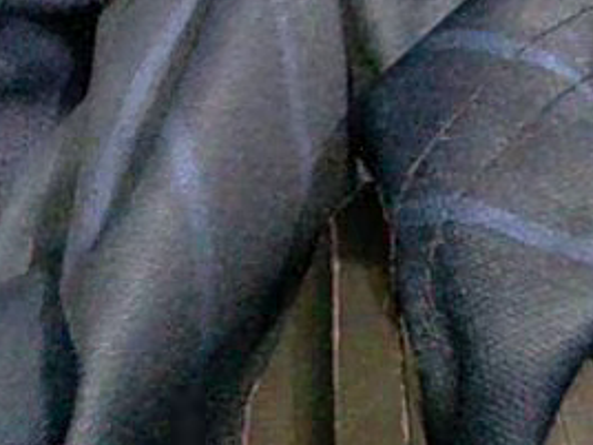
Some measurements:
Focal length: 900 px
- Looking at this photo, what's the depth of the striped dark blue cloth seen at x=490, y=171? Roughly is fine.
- Estimated at 8 cm.
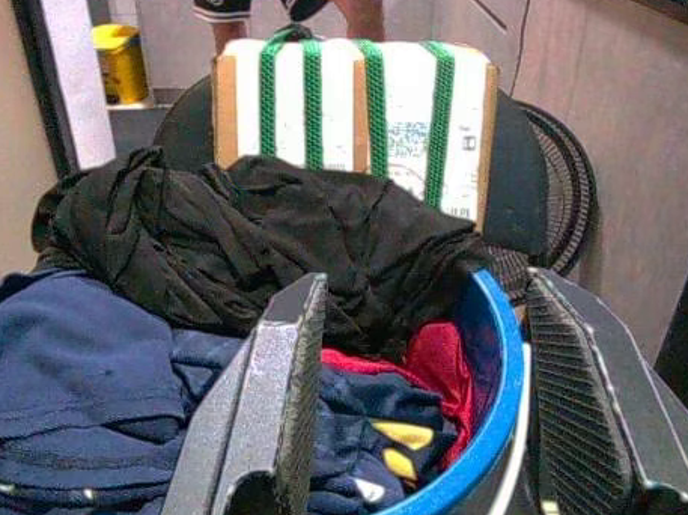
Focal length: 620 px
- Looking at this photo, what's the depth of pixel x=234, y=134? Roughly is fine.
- Estimated at 53 cm.
